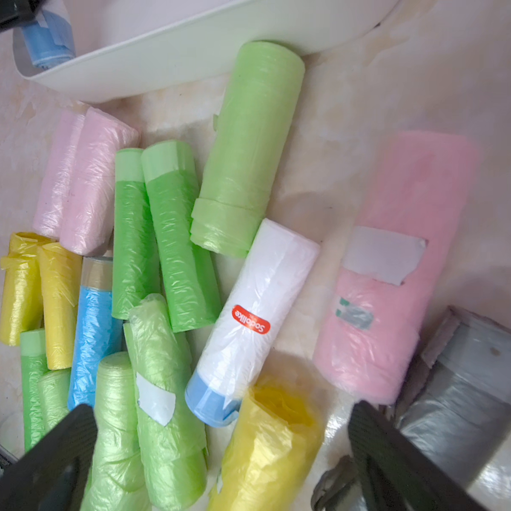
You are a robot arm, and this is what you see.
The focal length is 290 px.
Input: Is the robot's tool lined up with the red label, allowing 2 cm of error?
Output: no
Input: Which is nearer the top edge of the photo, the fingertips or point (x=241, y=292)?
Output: point (x=241, y=292)
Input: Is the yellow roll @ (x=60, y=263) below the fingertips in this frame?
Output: no
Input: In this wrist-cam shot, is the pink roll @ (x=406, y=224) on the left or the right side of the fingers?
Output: right
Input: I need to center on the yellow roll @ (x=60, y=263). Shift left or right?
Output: left
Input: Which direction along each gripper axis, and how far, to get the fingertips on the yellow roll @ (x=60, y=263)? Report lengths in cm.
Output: left 17.3, down 5.7, forward 21.2
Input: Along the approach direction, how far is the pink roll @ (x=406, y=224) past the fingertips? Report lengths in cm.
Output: 7.2
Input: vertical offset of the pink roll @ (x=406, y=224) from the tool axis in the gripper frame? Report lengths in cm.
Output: up 3.8
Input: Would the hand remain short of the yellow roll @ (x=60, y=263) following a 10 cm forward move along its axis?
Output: yes
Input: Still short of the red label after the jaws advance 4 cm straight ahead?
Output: yes
